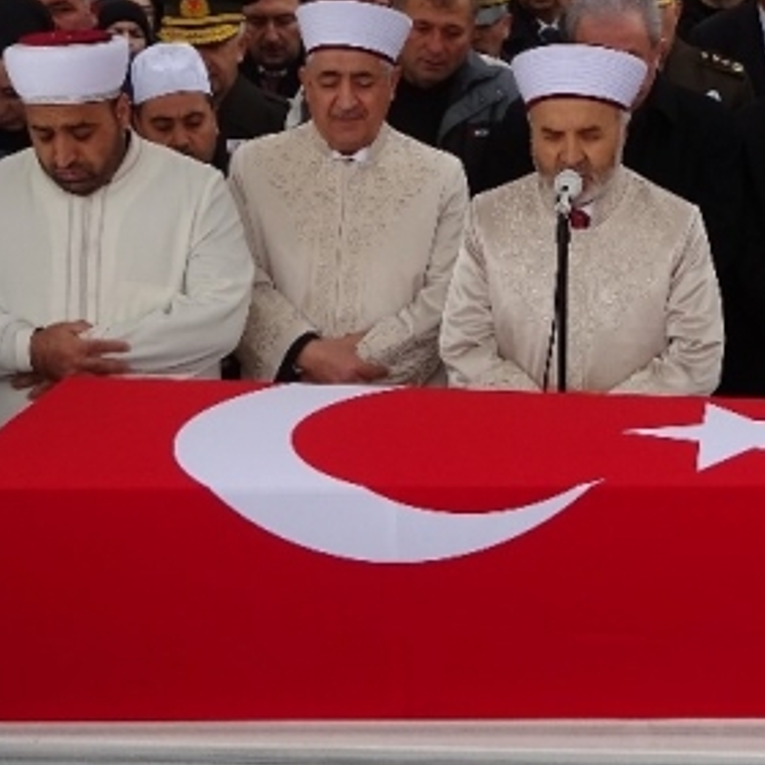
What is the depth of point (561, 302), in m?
3.717
